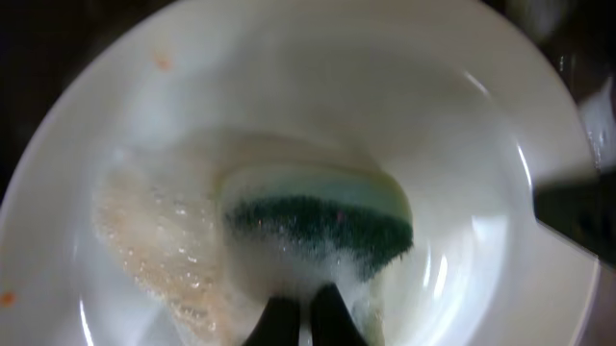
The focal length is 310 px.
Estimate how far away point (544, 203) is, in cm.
11.7
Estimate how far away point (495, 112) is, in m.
0.122
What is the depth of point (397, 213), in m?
0.121
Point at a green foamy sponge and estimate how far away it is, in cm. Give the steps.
Position in the image: (332, 210)
Opposite edges: (222, 207), (411, 232)
Size in pixels = √((411 - 222)² + (232 - 207)²) = 191 px
Real size ≈ 7.2 cm
Depth = focal length · real size / size in pixels = 310 · 7.2 / 191 = 11.7 cm
